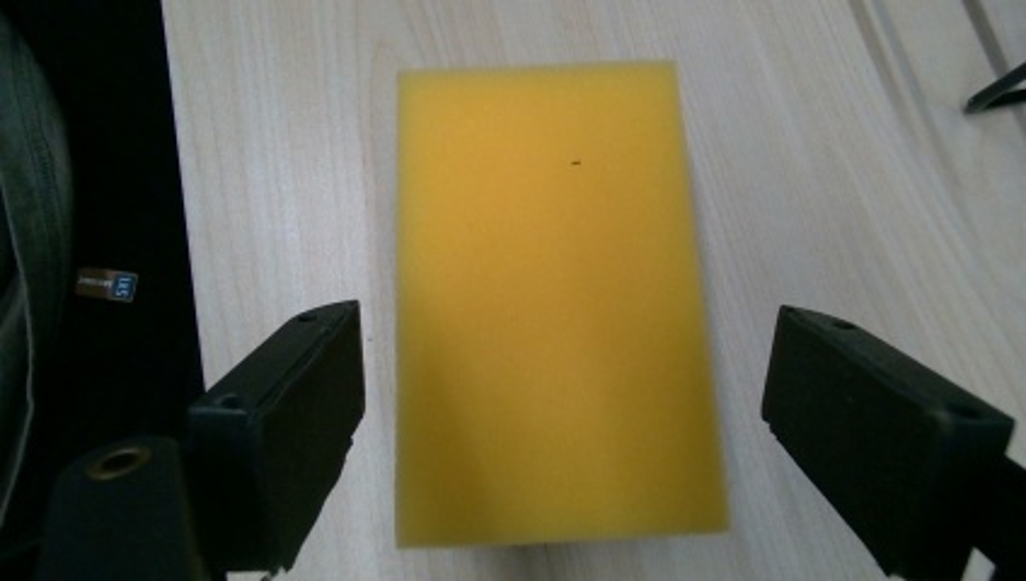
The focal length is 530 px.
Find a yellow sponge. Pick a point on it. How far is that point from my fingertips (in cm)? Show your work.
Where the fingertips would meet: at (553, 320), depth: about 11.2 cm
Yellow sponge: at (557, 446), depth: about 11.1 cm
Ahead = object depth - fingertip depth = 11.1 - 11.2 = -0.1 cm
Right of the fingertips: about 0.1 cm
Down from the fingertips: about 2.6 cm
Straight-line distance = sqrt(ahead^2 + right^2 + down^2) = sqrt((-0.1)^2 + 0.1^2 + 2.6^2) = 2.6 cm
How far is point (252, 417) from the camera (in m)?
0.06
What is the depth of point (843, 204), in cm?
15.7
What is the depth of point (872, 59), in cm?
16.7
